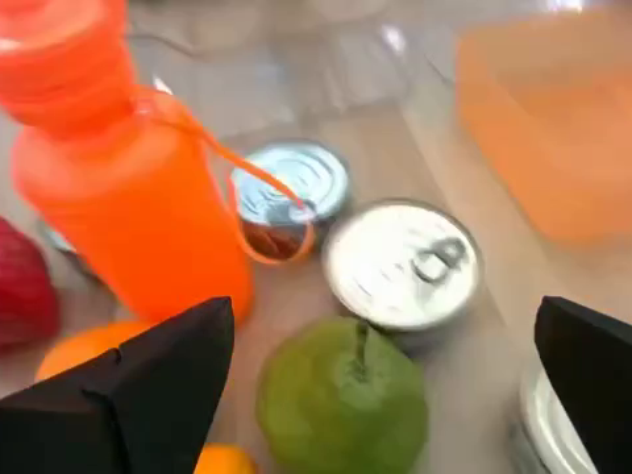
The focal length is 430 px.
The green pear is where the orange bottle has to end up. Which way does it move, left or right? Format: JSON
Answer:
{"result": "right"}
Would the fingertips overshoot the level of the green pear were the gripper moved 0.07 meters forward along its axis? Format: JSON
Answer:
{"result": true}
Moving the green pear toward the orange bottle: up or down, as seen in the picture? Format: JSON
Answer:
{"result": "up"}
